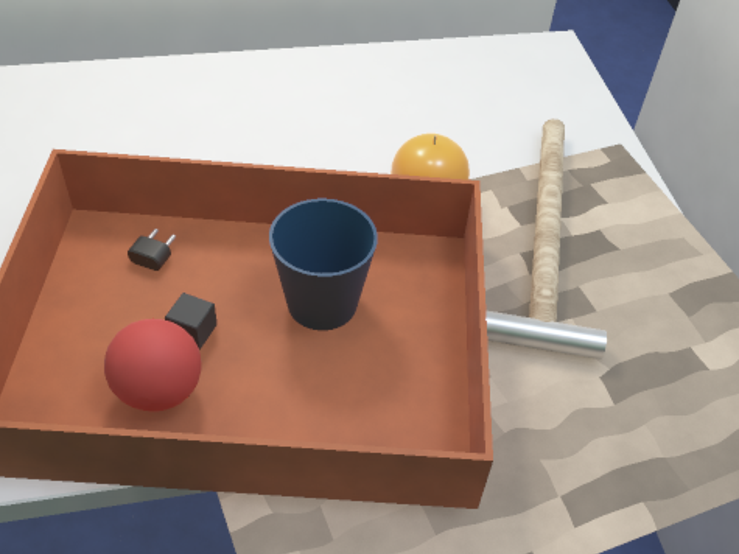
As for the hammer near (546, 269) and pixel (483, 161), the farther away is pixel (483, 161).
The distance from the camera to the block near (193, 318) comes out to 74 cm.
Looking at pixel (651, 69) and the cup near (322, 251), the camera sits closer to the cup near (322, 251).
